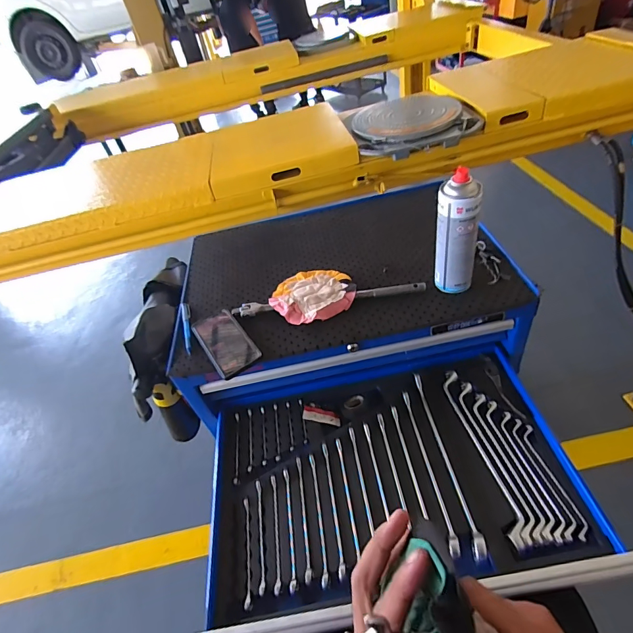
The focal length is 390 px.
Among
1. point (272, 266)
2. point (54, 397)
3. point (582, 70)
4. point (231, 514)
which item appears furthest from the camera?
point (54, 397)

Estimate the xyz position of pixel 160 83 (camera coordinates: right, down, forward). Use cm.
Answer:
(-89.5, -133.2, 222.5)

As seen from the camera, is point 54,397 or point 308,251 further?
point 54,397

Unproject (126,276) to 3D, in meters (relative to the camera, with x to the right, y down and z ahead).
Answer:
(-1.277, -0.267, 2.603)

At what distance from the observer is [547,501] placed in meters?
0.58

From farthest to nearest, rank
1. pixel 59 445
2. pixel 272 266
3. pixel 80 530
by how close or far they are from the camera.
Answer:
pixel 59 445
pixel 80 530
pixel 272 266

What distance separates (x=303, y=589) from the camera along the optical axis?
55.4 centimetres

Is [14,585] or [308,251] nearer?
[308,251]

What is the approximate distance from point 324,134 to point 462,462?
38.88 inches

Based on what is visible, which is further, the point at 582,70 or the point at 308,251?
the point at 582,70

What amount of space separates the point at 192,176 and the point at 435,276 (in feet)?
2.64

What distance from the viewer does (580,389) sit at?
2.18m

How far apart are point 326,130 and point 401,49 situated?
3.367 ft

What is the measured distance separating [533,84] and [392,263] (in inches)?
43.63

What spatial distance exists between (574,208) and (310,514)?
7.515 feet

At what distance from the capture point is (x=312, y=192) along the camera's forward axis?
1119 mm

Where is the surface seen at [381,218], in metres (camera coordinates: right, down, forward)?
(0.142, -0.213, 0.845)

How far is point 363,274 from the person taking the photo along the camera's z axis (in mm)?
779

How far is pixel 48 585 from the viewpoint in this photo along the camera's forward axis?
128.8 cm

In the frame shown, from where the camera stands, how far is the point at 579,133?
3.485ft

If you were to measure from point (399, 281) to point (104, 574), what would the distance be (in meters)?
1.38

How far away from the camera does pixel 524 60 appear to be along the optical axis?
139.1 centimetres

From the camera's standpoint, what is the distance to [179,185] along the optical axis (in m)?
1.11
